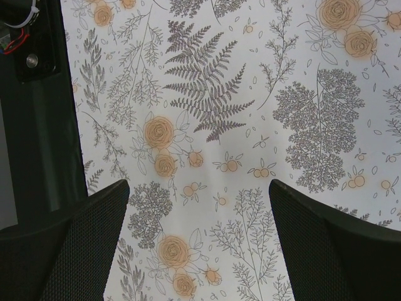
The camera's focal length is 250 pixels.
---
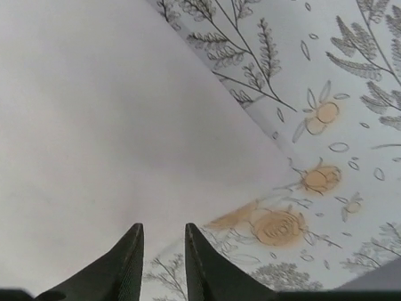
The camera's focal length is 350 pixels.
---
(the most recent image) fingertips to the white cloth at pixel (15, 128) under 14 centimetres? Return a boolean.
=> true
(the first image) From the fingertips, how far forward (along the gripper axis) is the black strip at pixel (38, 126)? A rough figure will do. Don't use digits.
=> seventeen centimetres
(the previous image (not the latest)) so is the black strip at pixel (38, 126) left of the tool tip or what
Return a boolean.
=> true
